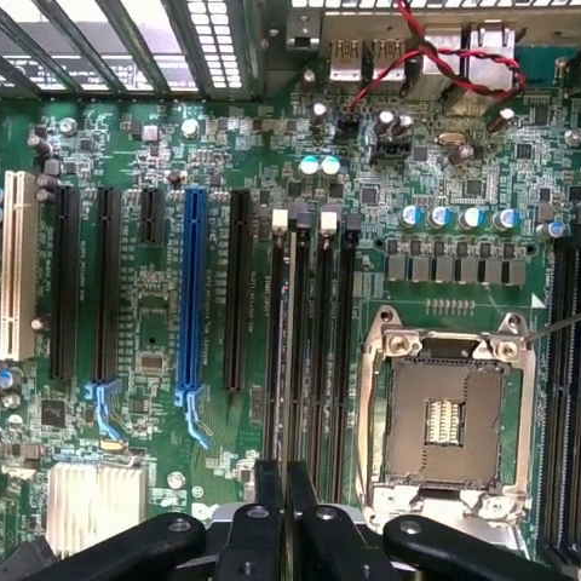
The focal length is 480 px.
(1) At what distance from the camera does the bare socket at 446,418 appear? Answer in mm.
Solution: about 215 millimetres
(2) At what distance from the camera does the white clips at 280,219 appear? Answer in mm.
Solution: about 202 millimetres
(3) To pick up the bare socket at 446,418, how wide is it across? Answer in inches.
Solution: about 2 inches
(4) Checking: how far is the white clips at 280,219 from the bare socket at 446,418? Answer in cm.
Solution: about 12 centimetres
